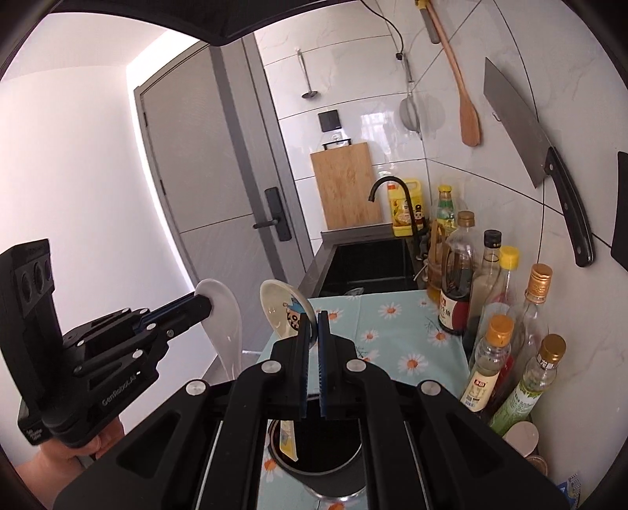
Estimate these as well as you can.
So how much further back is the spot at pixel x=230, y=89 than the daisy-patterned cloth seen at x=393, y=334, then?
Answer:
About 42.2 centimeters further away.
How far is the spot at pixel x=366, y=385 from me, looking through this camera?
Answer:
7.0 centimeters or so.
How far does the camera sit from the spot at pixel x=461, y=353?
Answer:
It's about 39.5 centimeters away.
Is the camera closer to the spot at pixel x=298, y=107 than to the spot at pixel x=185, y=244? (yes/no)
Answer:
yes
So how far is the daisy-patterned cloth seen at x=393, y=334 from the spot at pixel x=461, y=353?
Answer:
Approximately 16.8 centimeters.
